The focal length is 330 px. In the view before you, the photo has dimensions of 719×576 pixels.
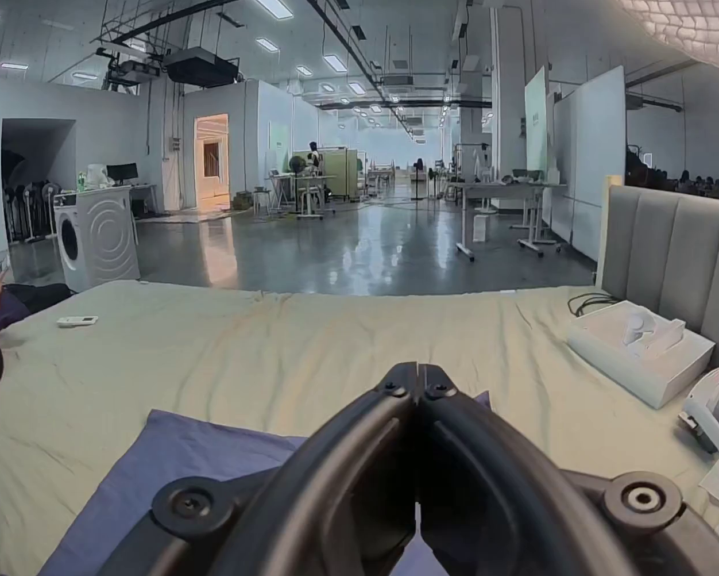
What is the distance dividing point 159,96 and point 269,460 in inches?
328.81

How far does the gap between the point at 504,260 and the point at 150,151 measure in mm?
7611

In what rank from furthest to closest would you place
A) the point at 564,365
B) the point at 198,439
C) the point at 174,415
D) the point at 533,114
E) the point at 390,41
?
the point at 390,41, the point at 533,114, the point at 564,365, the point at 174,415, the point at 198,439

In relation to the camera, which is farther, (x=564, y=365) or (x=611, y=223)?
(x=611, y=223)

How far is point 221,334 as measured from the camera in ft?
2.693

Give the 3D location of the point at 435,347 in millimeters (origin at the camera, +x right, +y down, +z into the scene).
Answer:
(167, 138, 725)

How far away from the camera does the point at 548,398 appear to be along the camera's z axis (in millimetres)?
503

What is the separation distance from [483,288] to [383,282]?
0.807 metres

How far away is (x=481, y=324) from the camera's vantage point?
802 mm

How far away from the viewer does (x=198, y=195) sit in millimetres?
6965

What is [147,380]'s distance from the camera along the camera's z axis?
60.5cm

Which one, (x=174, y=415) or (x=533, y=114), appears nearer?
(x=174, y=415)

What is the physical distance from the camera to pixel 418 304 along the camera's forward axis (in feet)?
3.133

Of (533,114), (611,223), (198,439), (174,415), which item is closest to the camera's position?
(198,439)

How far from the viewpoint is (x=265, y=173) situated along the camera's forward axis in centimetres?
672.1

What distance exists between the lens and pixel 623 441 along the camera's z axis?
0.361 m

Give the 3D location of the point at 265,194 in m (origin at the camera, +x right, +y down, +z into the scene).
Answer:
(-2.029, -1.892, 6.544)

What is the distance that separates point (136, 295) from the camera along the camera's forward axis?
3.511ft

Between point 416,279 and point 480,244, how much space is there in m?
1.430

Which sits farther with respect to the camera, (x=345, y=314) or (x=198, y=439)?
(x=345, y=314)

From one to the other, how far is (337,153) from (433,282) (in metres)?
5.046

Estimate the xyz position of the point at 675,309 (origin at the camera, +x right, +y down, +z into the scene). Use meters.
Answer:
(0.731, 0.092, 0.528)

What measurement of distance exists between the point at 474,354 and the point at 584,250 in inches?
113.48
